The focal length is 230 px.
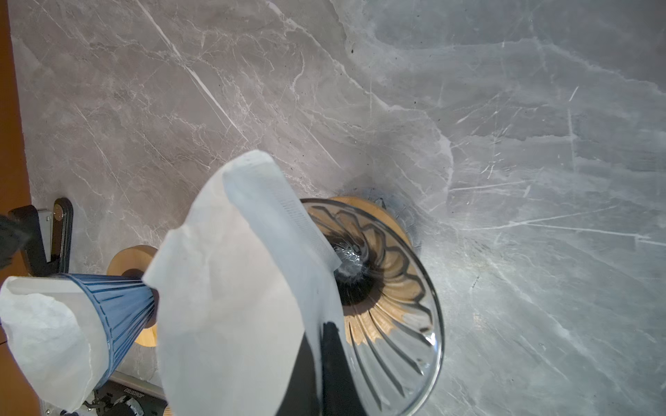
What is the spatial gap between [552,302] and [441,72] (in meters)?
0.23

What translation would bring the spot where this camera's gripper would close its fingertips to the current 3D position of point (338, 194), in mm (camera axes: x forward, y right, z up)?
(176, 16, 58)

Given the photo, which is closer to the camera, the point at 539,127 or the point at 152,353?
the point at 539,127

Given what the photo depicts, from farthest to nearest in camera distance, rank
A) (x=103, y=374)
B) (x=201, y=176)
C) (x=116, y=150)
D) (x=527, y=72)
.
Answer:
(x=116, y=150) > (x=201, y=176) > (x=527, y=72) > (x=103, y=374)

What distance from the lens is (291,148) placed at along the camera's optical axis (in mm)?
283

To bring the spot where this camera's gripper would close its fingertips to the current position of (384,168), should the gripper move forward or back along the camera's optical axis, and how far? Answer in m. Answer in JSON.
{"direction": "forward", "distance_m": 0.159}

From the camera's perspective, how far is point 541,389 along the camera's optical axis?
0.753 ft

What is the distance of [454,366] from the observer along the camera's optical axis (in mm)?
251

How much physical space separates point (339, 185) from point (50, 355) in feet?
0.89

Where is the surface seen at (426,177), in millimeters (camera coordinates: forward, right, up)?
(242, 105, 23)

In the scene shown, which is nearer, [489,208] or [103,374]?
[103,374]

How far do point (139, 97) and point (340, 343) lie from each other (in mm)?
431

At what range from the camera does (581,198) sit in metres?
0.21

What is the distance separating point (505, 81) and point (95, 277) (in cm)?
39.8

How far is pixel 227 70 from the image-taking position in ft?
0.98

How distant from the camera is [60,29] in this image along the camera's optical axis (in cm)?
38.3

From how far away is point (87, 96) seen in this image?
0.38 metres

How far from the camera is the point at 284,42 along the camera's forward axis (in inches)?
10.73

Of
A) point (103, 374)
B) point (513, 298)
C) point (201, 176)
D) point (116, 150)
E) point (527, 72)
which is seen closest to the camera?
point (103, 374)

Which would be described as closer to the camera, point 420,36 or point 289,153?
point 420,36

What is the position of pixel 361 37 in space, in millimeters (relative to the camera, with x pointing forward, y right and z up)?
(247, 38, 162)

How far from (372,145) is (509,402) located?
0.29 m

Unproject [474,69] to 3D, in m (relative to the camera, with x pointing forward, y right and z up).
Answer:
(0.221, 0.141, 0.117)

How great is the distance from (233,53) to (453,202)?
306 mm

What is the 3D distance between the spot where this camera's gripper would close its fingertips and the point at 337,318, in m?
0.009

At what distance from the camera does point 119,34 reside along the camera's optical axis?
1.138ft

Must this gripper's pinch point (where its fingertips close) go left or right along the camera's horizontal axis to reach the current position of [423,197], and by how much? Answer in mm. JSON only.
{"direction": "right", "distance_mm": 103}
